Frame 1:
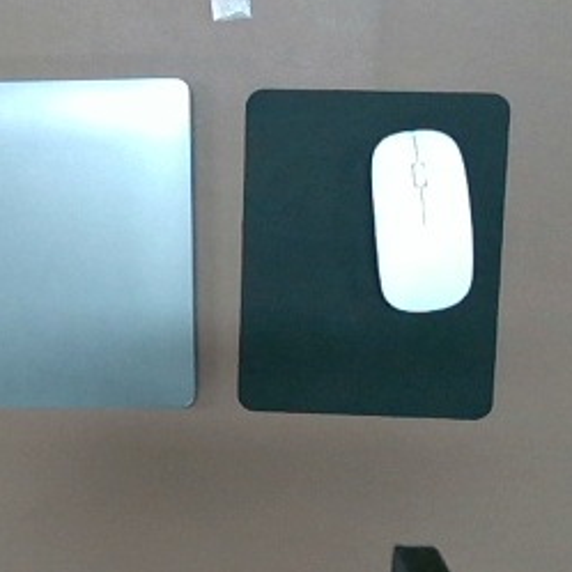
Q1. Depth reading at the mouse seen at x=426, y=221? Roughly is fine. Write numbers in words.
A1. fifty-four centimetres

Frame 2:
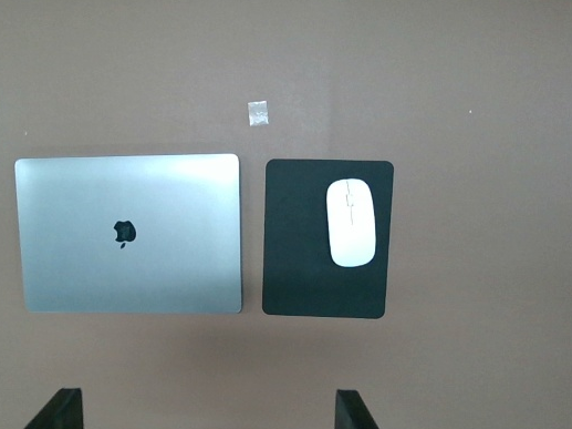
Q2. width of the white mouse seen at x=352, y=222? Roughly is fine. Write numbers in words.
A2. six centimetres

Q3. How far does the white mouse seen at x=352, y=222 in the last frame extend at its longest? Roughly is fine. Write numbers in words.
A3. eleven centimetres

